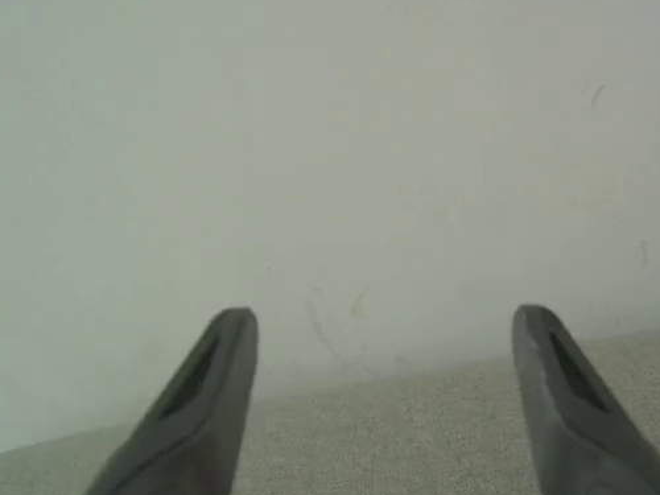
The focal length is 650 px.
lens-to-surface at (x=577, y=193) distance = 463 mm
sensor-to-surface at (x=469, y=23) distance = 415 mm
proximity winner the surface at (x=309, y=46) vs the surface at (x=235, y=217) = The surface at (x=309, y=46)
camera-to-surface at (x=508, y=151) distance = 454 mm
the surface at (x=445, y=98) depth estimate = 442 mm
